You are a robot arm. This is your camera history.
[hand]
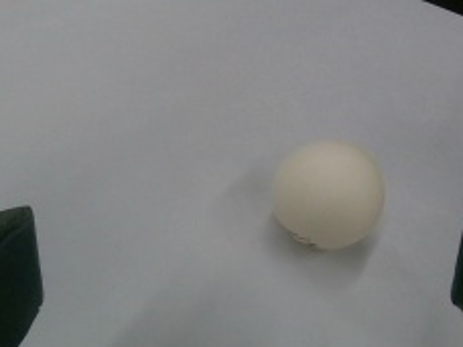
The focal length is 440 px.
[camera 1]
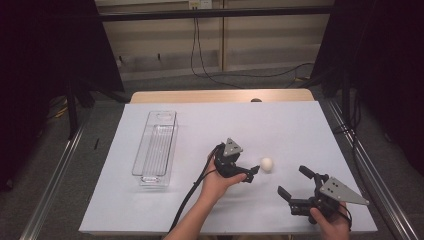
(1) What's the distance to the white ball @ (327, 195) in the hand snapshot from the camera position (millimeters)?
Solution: 146mm.
